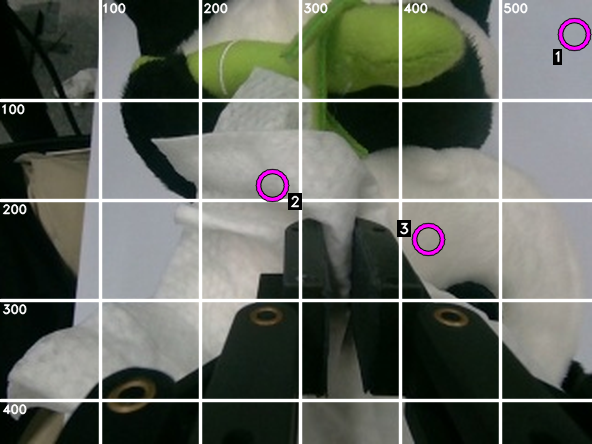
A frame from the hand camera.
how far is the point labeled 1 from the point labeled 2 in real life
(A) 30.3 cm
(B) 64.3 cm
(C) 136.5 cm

A

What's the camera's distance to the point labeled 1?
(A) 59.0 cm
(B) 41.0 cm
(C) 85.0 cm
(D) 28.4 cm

D

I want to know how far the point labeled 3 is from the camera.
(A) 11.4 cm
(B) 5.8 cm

A

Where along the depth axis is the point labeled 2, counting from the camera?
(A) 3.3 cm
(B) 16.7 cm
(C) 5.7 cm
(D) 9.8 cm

D

